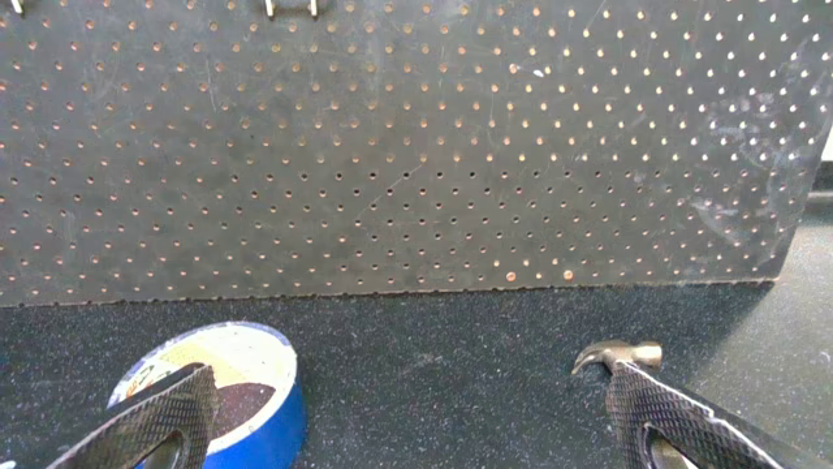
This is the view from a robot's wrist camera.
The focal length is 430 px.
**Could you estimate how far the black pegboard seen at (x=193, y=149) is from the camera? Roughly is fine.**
Somewhere near 324 millimeters.

